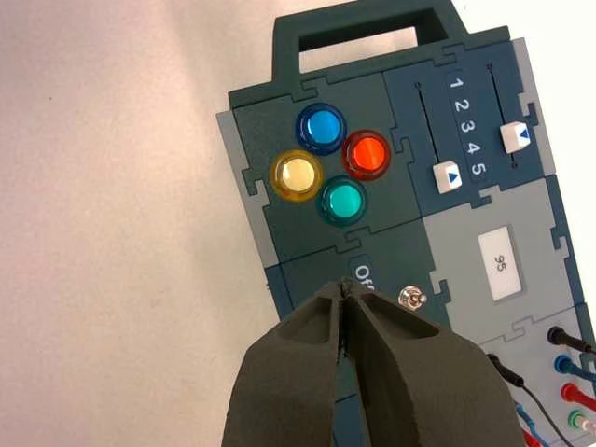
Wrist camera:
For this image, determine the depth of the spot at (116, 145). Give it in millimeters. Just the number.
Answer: 315
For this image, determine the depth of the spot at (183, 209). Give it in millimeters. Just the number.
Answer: 324
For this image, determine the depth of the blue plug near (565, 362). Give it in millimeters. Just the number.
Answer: 278
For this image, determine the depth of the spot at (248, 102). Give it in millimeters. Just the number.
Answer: 242
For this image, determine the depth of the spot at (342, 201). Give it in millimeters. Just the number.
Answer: 244
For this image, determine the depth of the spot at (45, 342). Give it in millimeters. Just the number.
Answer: 313
